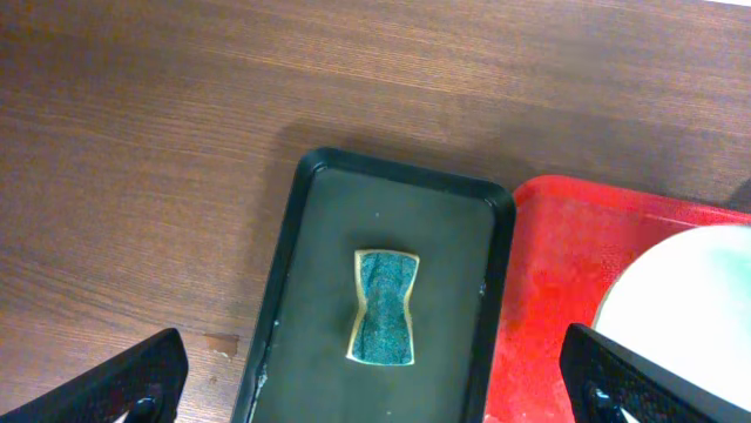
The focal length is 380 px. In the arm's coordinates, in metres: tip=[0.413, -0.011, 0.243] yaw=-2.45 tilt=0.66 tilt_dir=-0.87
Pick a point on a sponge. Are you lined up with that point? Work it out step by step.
Sponge: pixel (381, 346)
Going straight down, the gripper lands at: (376, 309)
Offset right in the picture ≈ 0.005 m
Offset up in the picture ≈ -0.029 m
Picture right, in the arm's axes = (cos(yaw), sin(yaw)) = (cos(-2.45), sin(-2.45)) = (-0.770, -0.638)
Picture up, in the arm's axes = (-sin(yaw), cos(yaw)) = (0.638, -0.770)
Move = offset right × picture right + offset up × picture up = 0.005 × (-0.770, -0.638) + (-0.029) × (0.638, -0.770) = (-0.022, 0.019) m
Goal = tip + move = (0.413, -0.011) + (-0.022, 0.019) = (0.391, 0.008) m
Distance to move = √((-0.022)² + 0.019²) = 0.029 m
Lined up (within 0.02 m)? 0.029 ≥ 0.02, so no
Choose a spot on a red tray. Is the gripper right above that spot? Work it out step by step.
Red tray: pixel (590, 223)
Going straight down, the gripper lands at: (376, 309)
Offset right in the picture ≈ 0.201 m
Offset up in the picture ≈ 0.076 m
Picture right, in the arm's axes = (cos(yaw), sin(yaw)) = (cos(-2.45), sin(-2.45)) = (-0.770, -0.638)
Picture up, in the arm's axes = (-sin(yaw), cos(yaw)) = (0.638, -0.770)
Move = offset right × picture right + offset up × picture up = 0.201 × (-0.770, -0.638) + 0.076 × (0.638, -0.770) = (-0.106, -0.187) m
Goal = tip + move = (0.413, -0.011) + (-0.106, -0.187) = (0.307, -0.198) m
Distance to move = √((-0.106)² + (-0.187)²) = 0.215 m
Lined up (within 0.02 m)? 0.215 ≥ 0.02, so no
